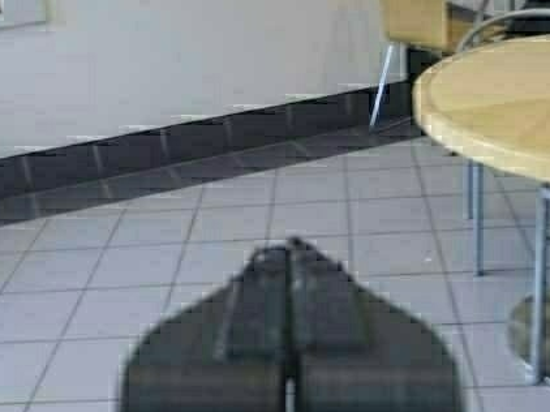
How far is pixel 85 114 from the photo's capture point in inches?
119.88

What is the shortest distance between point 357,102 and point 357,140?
0.16m

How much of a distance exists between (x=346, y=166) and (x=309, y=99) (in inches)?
13.98

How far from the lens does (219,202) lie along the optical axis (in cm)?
289.1

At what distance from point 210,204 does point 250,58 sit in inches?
23.64

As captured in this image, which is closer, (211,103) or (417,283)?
(417,283)

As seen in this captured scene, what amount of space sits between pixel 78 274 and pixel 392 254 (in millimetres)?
929

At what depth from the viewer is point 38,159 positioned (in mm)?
3062

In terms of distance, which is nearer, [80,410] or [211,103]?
[80,410]

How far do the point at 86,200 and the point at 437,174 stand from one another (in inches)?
48.06

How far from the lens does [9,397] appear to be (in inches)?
80.74

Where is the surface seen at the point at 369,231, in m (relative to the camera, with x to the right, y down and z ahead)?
(0.289, 0.078, 2.590)

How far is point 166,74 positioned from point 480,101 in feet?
5.19

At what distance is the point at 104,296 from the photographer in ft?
7.95

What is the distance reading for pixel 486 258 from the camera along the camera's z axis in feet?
7.79

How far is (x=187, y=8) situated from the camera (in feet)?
9.83

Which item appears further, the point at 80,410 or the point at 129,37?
the point at 129,37

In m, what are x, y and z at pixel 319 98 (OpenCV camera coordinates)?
(0.173, -0.413, 3.260)

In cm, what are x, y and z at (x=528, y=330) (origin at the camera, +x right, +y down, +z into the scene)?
(60.9, 30.0, 200.7)

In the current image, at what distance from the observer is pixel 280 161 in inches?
123.68

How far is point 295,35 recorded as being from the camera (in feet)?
10.30
